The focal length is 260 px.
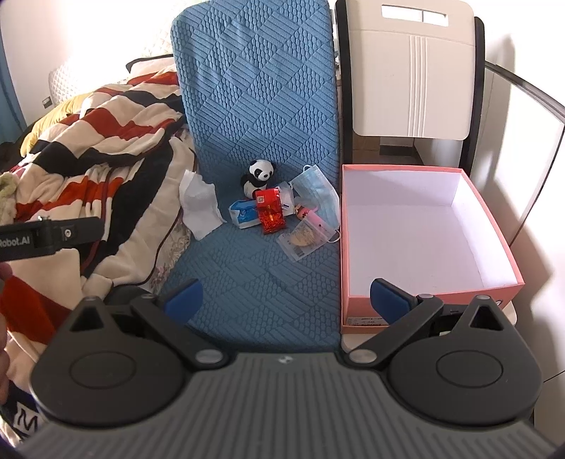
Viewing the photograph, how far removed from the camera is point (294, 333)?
1.381 feet

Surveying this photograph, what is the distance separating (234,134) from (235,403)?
0.575 meters

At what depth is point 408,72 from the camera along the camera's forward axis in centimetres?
41.9

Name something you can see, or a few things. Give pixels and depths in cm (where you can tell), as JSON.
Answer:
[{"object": "face mask", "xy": [315, 192], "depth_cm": 61.6}, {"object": "clear snack bag", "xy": [304, 239]}, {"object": "blue textured mat", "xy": [257, 268], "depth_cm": 53.8}, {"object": "panda plush", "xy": [257, 176], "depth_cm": 58.4}, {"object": "red packet", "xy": [271, 209], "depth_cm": 57.4}, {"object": "striped blanket", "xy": [88, 148], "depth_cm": 52.6}]

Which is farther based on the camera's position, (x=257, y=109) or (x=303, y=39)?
(x=257, y=109)

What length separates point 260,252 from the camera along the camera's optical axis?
0.568 m

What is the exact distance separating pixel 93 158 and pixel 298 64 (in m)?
0.512

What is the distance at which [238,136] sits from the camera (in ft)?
1.838

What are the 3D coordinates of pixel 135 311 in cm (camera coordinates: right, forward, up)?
(-5.0, 7.2, -3.0)

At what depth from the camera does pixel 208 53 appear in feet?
1.457

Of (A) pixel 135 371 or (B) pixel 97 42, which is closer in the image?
(A) pixel 135 371

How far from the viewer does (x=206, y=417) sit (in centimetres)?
3.6

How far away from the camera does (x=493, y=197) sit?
1.818ft

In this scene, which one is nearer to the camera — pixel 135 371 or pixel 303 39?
pixel 135 371

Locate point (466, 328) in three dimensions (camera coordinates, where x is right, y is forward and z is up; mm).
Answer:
(52, 59, -31)

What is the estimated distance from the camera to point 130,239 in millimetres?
442

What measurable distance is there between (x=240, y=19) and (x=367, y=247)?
0.531 metres

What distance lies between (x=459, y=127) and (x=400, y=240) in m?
0.291
